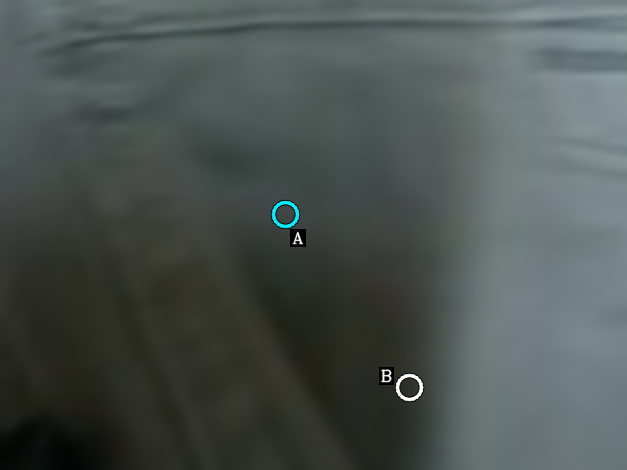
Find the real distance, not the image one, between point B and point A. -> 0.027 m
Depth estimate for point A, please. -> 0.110 m
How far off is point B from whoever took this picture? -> 0.111 m
